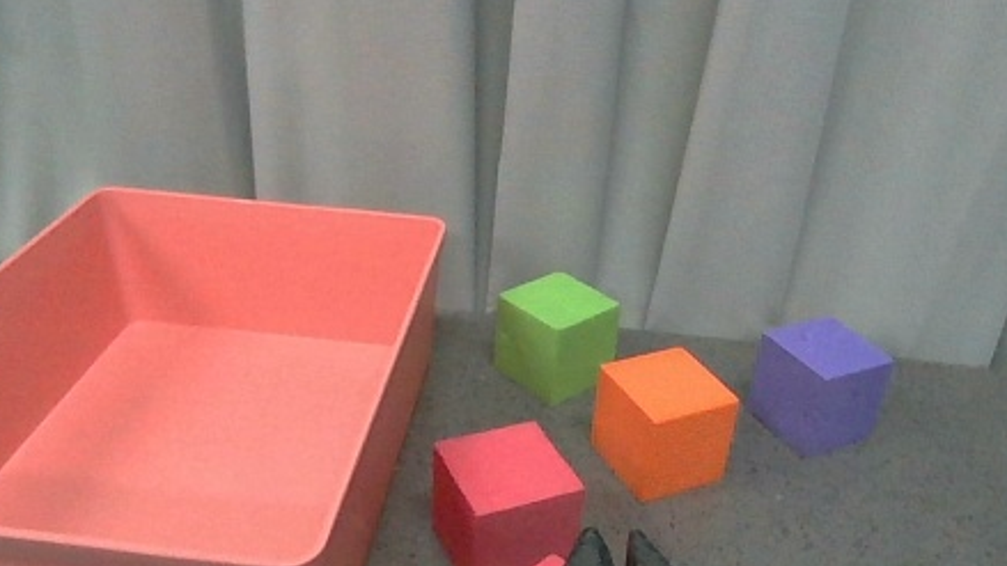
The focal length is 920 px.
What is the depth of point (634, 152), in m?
0.660
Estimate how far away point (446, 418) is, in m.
0.606
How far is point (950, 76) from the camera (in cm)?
58.5
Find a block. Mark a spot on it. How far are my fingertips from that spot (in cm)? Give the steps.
Where the fingertips would meet: at (607, 562), depth ≈ 10.2 cm
Block: at (666, 415), depth ≈ 51.3 cm
Forward = object depth − fingertip depth = 51.3 − 10.2 = 41.1 cm
Right of the fingertips ≈ 7.4 cm
Down from the fingertips ≈ -0.7 cm
Distance = √(forward² + right² + down²) = √(41.1² + 7.4² + (-0.7)²) = 41.8 cm
